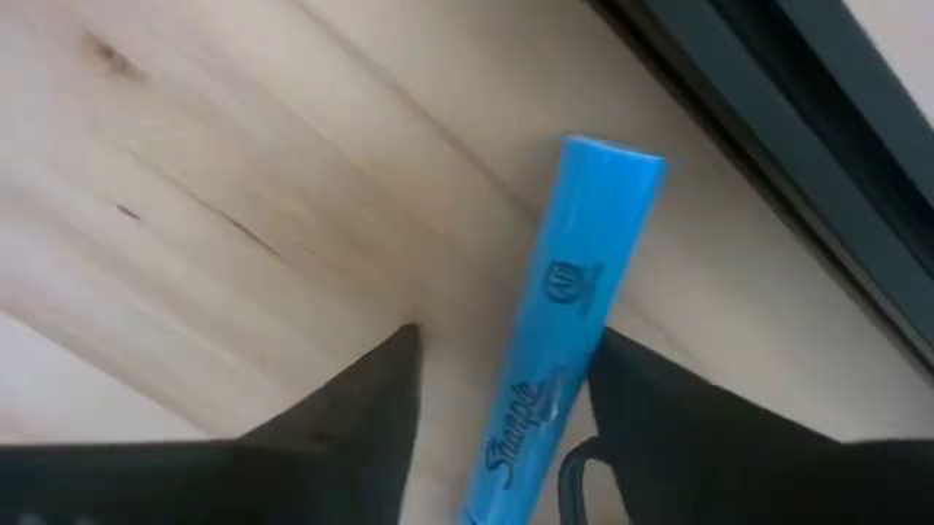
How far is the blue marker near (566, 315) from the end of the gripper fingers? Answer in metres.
0.028 m
